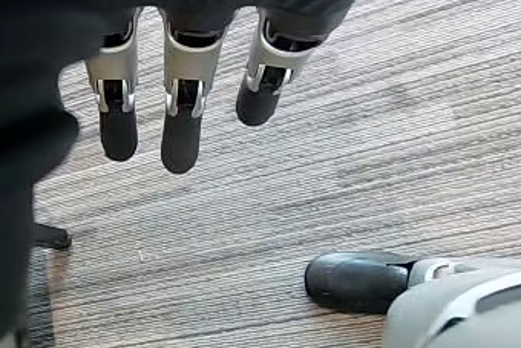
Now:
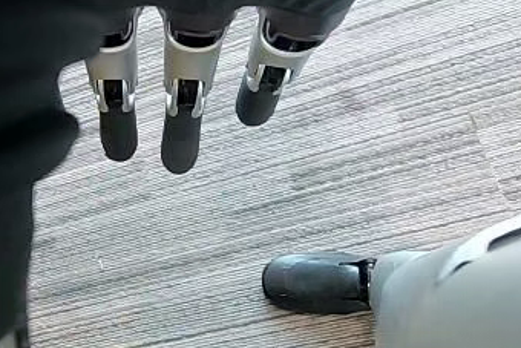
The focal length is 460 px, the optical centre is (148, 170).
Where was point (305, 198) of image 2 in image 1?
[352, 195]
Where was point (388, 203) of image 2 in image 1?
[439, 203]
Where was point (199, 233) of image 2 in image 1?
[240, 228]
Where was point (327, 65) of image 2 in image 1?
[378, 58]
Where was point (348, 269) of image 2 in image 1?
[396, 270]
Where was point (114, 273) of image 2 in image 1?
[153, 265]
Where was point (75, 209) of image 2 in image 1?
[116, 200]
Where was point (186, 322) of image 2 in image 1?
[225, 316]
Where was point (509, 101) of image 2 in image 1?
out of view
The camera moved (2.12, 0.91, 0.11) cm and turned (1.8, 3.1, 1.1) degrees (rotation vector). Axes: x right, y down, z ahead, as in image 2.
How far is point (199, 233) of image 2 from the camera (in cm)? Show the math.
Same point in image 1: (240, 228)
Lens distortion: small
Without the rotation = (240, 228) rotated by (-1.8, -3.1, -1.1) degrees = (216, 241)
Parallax in x = 216 − 199 = 17 px
Pixels from centre = 216 − 148 = 68 px
Depth = (focal length × move right − pixels from centre × move ahead) ÷ parallax = (460 × 2.12 − 68 × 0.11) ÷ 17 = (975.2 − 7.48) ÷ 17 = 967.72 ÷ 17 = 56.9 cm
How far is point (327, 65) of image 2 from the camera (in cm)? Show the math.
Same point in image 1: (378, 58)
Lens distortion: small
Without the rotation = (378, 58) rotated by (-1.8, -3.1, -1.1) degrees = (344, 72)
Parallax in x = 344 − 327 = 17 px
Pixels from centre = 344 − 148 = 196 px
Depth = (focal length × move right − pixels from centre × move ahead) ÷ parallax = (460 × 2.12 − 196 × 0.11) ÷ 17 = (975.2 − 21.56) ÷ 17 = 953.64 ÷ 17 = 56.1 cm
